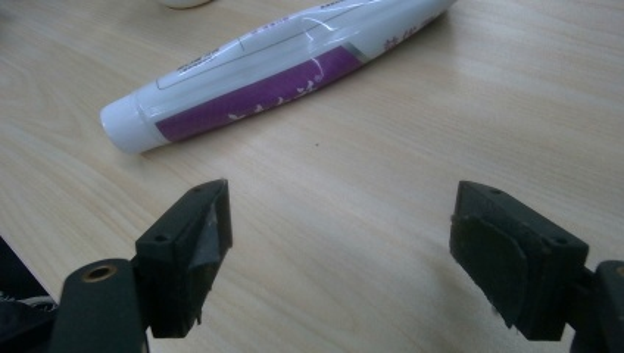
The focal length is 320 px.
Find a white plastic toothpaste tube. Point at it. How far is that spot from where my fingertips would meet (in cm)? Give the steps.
Where the fingertips would meet: pixel (336, 195), depth ≈ 11.2 cm
White plastic toothpaste tube: pixel (293, 55), depth ≈ 15.7 cm
Forward = object depth - fingertip depth = 15.7 - 11.2 = 4.5 cm
Right of the fingertips ≈ -1.8 cm
Down from the fingertips ≈ -6.6 cm
Distance = √(forward² + right² + down²) = √(4.5² + (-1.8)² + (-6.6)²) = 8.2 cm
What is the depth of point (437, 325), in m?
0.111
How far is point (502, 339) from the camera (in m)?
0.106
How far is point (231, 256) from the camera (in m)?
0.138
